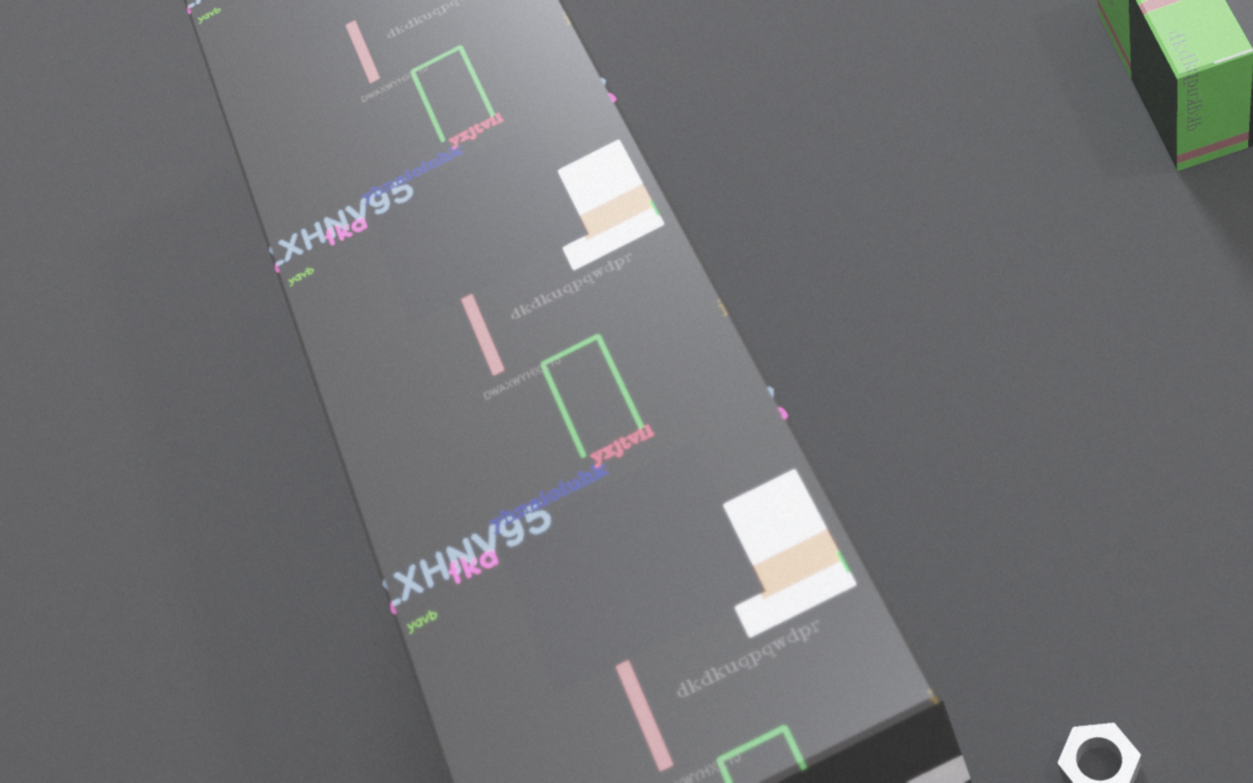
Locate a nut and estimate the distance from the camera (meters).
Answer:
(1093,740), 0.392 meters

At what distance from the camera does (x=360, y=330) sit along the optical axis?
27.0 centimetres

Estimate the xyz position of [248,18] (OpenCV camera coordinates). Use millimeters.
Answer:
(-71, -70, 315)

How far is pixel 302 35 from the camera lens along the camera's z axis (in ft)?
1.012

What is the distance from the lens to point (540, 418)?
0.252 m

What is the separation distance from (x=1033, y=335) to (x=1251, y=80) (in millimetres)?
87

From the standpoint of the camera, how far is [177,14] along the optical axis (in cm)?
61.9

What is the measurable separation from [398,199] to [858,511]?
201mm

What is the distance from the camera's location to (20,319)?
0.564m

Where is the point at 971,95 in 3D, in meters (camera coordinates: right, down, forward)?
(0.103, -0.089, 0.501)

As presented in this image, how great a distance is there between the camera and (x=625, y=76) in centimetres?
54.2

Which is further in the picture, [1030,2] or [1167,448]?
[1030,2]

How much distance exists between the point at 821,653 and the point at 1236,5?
0.949 ft

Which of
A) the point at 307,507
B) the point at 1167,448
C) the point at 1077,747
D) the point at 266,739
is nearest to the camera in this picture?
the point at 1077,747

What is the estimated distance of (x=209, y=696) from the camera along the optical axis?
471mm

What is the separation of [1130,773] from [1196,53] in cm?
18.6

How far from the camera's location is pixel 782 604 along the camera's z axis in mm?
227

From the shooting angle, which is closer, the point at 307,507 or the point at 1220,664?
the point at 1220,664
